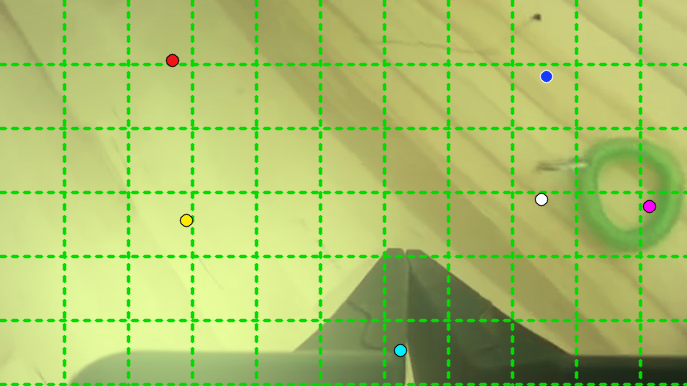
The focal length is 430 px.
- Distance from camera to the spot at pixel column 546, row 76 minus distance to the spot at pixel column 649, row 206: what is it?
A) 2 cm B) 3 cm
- B)
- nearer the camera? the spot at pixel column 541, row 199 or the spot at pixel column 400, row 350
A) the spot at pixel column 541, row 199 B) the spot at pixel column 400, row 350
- B)
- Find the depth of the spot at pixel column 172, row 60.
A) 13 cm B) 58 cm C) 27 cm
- C)
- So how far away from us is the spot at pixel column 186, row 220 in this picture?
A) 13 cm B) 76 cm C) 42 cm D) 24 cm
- D)
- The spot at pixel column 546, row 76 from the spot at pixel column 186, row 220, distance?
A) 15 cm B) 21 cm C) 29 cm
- B)
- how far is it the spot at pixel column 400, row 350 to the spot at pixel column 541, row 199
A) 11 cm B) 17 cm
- B)
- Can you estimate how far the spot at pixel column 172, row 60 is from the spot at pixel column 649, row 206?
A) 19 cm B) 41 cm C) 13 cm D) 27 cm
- D)
